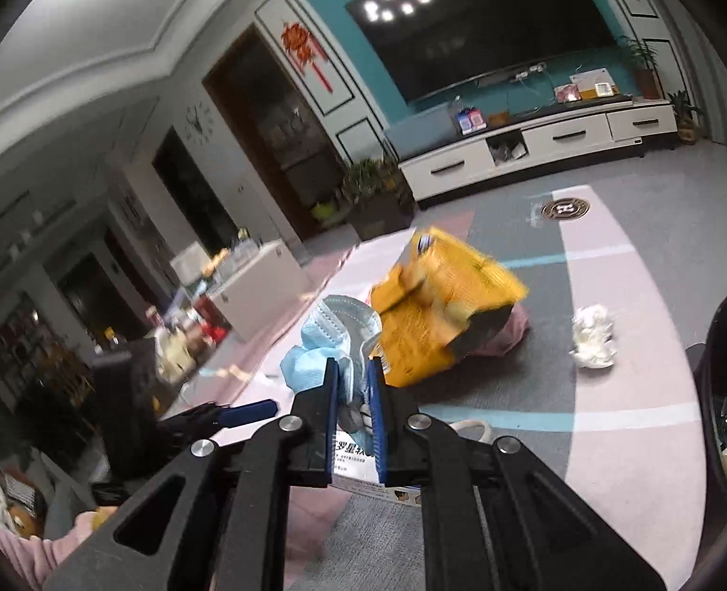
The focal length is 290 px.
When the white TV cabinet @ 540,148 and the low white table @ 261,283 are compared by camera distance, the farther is the white TV cabinet.
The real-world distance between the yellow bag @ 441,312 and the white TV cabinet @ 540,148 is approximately 175 cm.
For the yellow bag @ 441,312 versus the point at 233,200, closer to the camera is the yellow bag @ 441,312.
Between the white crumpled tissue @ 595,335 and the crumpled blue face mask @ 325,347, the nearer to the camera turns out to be the crumpled blue face mask.
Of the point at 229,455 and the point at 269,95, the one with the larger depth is the point at 269,95.
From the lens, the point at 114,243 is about 339 cm away.
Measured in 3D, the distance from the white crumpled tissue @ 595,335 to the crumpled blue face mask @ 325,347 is 20 cm.
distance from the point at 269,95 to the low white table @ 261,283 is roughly 260 cm
